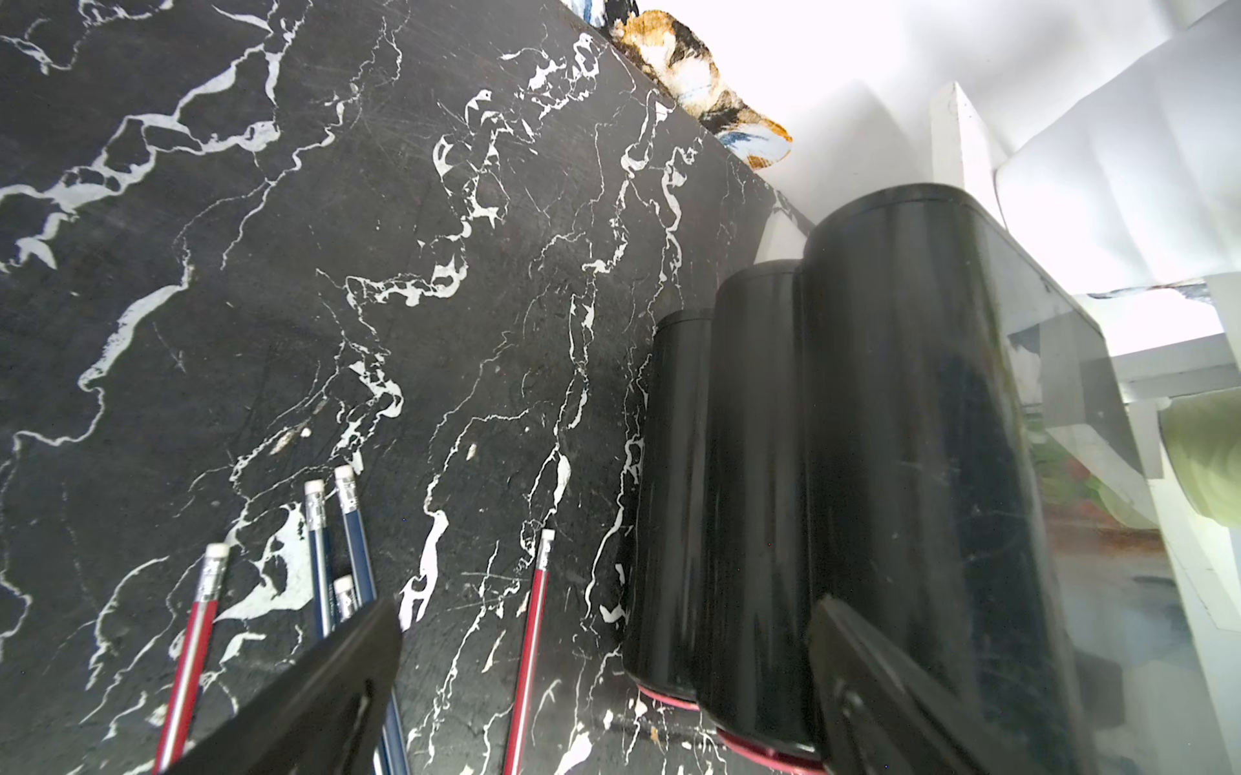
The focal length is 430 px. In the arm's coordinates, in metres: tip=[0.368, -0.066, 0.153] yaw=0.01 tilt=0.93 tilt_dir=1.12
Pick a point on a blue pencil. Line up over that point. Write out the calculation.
Blue pencil: at (346, 488)
Where the gripper would land: (456, 579)
Error right in the image ≈ -0.053 m
Error up in the image ≈ 0.037 m
Image right, in the arm's axes = (cos(yaw), sin(yaw)) = (cos(0.01), sin(0.01)) = (1.000, 0.010)
Image up, in the arm's axes = (-sin(yaw), cos(yaw)) = (-0.010, 1.000)
Move = error right × image right + error up × image up = -0.053 × (1.000, 0.010) + 0.037 × (-0.010, 1.000) = (-0.053, 0.036) m
New position = tip + move = (0.368, -0.066) + (-0.053, 0.036) = (0.315, -0.030) m
Length of the move = √((-0.053)² + 0.036²) = 0.064 m
Lined up before the move (within 0.02 m)? 0.064 ≥ 0.02, so no
